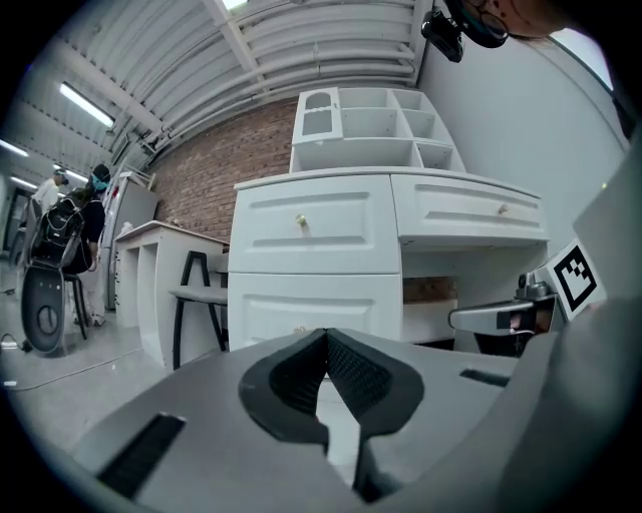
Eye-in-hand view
In camera coordinates, the spot at (449, 333) has a depth of 0.71m.
In camera coordinates, the spot at (403, 148) has a depth of 0.74m.
In camera coordinates, the spot at (411, 155) has a depth of 0.73m.
